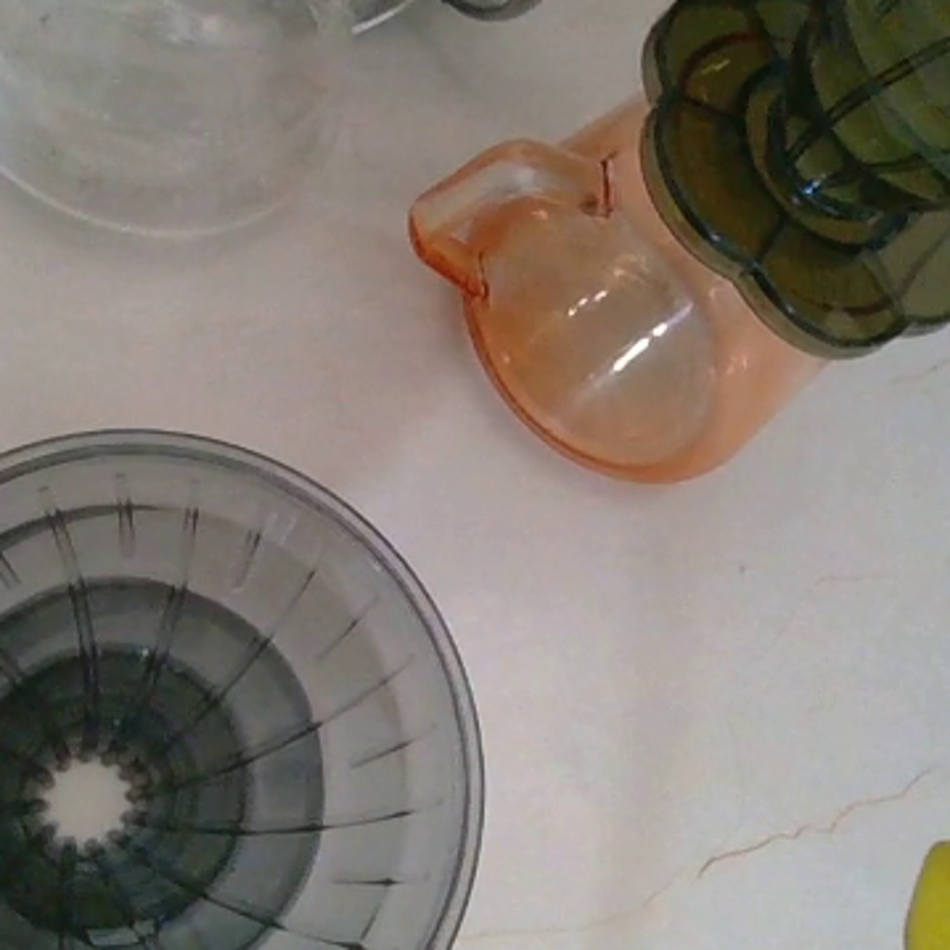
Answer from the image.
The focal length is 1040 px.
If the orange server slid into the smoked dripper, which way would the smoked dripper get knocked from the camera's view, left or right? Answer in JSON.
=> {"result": "left"}
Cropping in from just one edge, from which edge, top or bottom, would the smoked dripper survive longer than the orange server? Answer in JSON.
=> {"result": "top"}
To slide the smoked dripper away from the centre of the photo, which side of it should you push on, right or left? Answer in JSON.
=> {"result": "right"}
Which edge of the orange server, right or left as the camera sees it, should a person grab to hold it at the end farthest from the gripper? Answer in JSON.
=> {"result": "right"}
